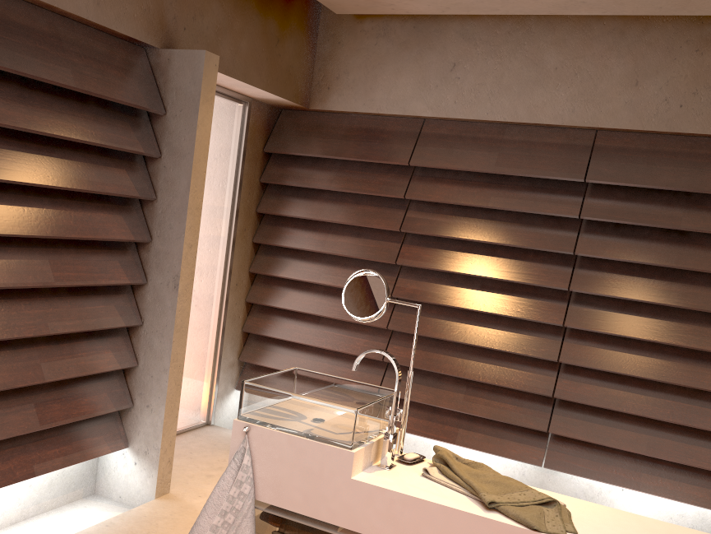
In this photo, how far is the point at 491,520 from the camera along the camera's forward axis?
195 cm

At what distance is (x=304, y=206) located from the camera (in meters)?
4.47

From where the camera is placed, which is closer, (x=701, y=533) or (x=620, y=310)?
(x=701, y=533)

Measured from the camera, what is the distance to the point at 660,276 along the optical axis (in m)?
3.63

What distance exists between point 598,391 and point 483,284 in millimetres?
829

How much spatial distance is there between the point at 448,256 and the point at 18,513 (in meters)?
2.43

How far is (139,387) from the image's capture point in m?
3.34

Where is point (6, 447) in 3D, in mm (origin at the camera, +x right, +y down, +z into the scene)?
(-1338, 690, 2831)

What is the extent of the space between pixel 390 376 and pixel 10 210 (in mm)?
2301

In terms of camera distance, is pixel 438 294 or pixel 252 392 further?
pixel 438 294

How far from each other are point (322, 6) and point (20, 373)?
111 inches

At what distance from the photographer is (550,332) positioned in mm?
3870

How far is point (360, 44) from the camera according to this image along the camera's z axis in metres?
4.36

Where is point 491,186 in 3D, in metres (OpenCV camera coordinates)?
(0.75, -0.44, 4.00)

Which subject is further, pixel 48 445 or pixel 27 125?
pixel 48 445

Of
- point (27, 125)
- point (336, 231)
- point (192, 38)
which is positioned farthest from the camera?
point (336, 231)

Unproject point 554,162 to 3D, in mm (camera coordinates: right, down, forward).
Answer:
(1053, -552, 3832)

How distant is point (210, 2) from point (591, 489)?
3.18 m

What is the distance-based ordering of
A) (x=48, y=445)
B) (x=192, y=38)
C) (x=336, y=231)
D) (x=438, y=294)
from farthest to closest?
(x=336, y=231)
(x=438, y=294)
(x=192, y=38)
(x=48, y=445)

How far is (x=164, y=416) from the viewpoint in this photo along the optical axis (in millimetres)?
3279

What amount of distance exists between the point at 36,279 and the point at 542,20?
2.82 metres

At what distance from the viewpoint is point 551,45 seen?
387 cm

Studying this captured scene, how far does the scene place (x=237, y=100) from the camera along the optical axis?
4298 mm
